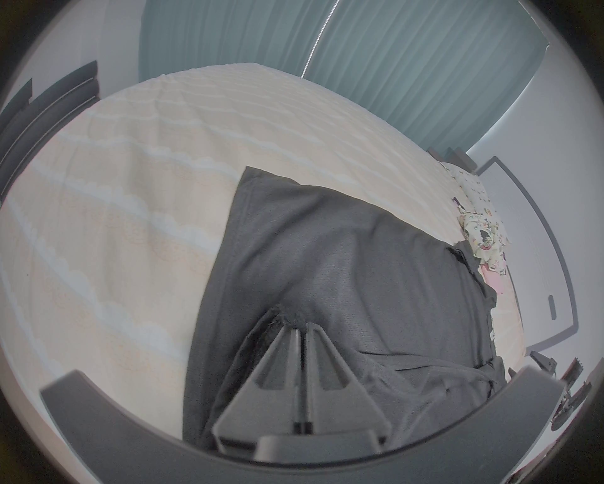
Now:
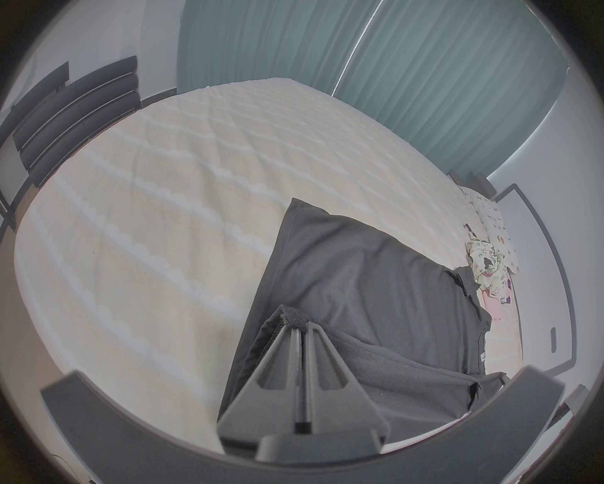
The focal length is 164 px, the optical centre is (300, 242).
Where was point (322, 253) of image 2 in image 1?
[295, 239]
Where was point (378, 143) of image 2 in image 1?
[354, 118]
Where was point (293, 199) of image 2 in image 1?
[248, 168]
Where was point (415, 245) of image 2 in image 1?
[411, 220]
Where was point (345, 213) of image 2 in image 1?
[323, 184]
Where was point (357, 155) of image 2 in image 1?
[332, 126]
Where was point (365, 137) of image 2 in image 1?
[339, 111]
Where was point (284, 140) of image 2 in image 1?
[242, 112]
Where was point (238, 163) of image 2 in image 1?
[180, 138]
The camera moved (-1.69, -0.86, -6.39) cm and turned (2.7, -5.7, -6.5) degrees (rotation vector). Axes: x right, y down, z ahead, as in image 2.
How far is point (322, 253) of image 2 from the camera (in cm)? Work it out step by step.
Same point in image 1: (295, 239)
Lens distortion: small
With the camera's turn undone = (295, 239) rotated by (-2.7, 5.7, 6.5) degrees = (311, 247)
Parallax in x = 311 - 322 = -11 px
Pixels from centre = 311 - 300 = 11 px
Depth = (focal length * move right - pixels from centre * move ahead) / parallax = (164 * (-1.69) - 11 * (-6.39)) / (-11) = (-277.16 - (-70.29)) / (-11) = -206.87 / (-11) = 18.8 cm
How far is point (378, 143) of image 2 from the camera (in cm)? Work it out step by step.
Same point in image 1: (354, 118)
Lens distortion: too large to triangulate
Depth by eye ~ 54.8 cm
